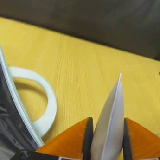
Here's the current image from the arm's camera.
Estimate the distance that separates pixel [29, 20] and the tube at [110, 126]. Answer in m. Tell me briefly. ~0.536 metres
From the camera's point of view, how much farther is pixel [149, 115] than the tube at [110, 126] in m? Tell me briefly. Around 0.226 metres, I think.
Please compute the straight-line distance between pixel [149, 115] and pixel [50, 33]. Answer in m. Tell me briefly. Close to 0.445 metres.
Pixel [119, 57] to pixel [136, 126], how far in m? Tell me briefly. About 0.472 metres, straight-line.
